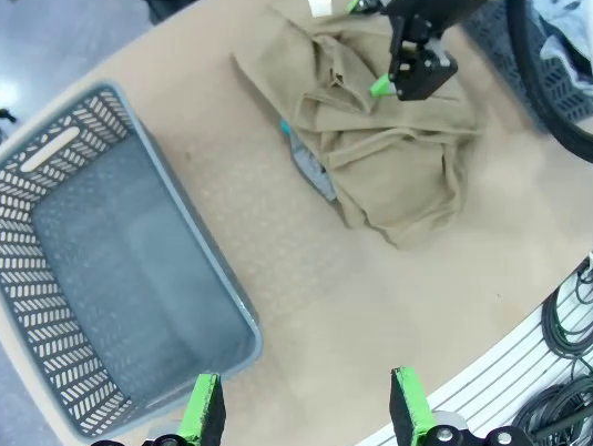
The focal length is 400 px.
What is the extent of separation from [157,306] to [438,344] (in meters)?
0.338

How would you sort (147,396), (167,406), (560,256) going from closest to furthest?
(167,406) → (147,396) → (560,256)

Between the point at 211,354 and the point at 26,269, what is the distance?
0.241 metres

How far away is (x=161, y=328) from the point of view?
44.4 cm

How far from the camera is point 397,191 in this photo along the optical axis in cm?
43.0

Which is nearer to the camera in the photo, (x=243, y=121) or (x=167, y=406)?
(x=167, y=406)

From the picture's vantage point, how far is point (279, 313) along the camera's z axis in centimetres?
45.3

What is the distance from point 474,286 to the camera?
460 mm

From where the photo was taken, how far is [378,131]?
15.94 inches

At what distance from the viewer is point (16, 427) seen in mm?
1236

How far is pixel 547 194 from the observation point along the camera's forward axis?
18.56 inches

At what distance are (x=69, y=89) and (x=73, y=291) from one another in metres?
0.274

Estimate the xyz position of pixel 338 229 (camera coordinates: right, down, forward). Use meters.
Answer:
(0.049, 0.007, 0.463)

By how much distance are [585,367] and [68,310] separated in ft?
2.820

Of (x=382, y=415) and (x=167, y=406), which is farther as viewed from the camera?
(x=382, y=415)

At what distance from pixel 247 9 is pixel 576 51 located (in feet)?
1.339

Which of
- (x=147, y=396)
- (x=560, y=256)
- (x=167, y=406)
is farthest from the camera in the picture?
(x=560, y=256)

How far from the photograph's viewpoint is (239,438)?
43.9 cm

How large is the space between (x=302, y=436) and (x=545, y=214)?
0.425 metres

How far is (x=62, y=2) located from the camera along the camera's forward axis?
4.616 ft

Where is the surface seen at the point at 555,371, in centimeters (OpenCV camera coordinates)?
(47.4, 26.5, 59.0)

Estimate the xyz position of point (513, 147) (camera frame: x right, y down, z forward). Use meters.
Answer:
(0.288, -0.102, 0.476)

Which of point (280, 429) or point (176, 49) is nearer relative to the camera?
point (280, 429)
